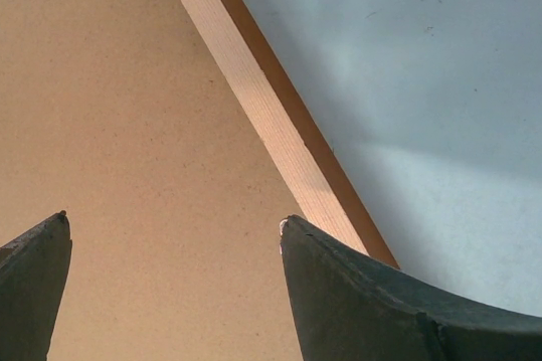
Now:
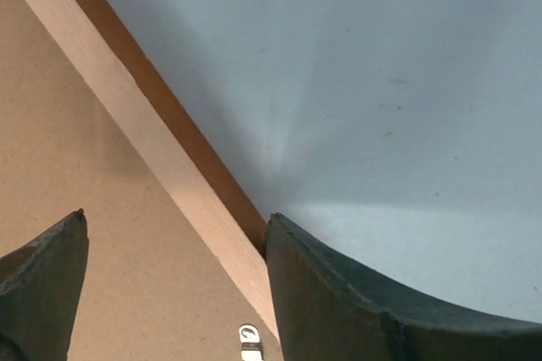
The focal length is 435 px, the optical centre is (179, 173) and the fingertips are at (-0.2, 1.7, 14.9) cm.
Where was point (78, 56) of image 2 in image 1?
out of view
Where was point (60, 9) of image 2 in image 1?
out of view
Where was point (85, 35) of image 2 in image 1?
out of view
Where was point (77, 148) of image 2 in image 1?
[158, 47]
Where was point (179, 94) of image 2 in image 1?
out of view
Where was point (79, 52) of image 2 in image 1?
out of view
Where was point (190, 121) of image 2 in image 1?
[252, 22]
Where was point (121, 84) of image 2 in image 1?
out of view
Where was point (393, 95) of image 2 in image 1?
out of view
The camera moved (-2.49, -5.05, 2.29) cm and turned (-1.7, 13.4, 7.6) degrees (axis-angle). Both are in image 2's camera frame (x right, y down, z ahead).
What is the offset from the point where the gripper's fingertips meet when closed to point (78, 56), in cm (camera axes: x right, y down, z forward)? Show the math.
In image 1: out of view, so can't triangulate
Estimated depth ≈ 14.8 cm
Right of the camera = (x − centre x) × depth ÷ focal length = (78 − 179) × 14.8 ÷ 435 = -3.4 cm
Down from the camera = (y − centre y) × depth ÷ focal length = (56 − 173) × 14.8 ÷ 435 = -4.0 cm
From the fingertips = (right, down, depth) − fingertips = (-3.4, -4.0, 14.8) − (-0.2, 1.7, 14.9) = (-3.2, -5.7, -0.1) cm
If I closed now, would that point be between the fingertips? no
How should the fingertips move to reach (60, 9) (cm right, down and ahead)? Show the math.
In image 1: out of view, so can't triangulate
Estimated depth ≈ 14.3 cm
Right of the camera = (x − centre x) × depth ÷ focal length = (60 − 179) × 14.3 ÷ 435 = -3.9 cm
Down from the camera = (y − centre y) × depth ÷ focal length = (9 − 173) × 14.3 ÷ 435 = -5.4 cm
From the fingertips = (right, down, depth) − fingertips = (-3.9, -5.4, 14.3) − (-0.2, 1.7, 14.9) = (-3.7, -7.1, -0.6) cm
If I closed now, would that point be between the fingertips? no
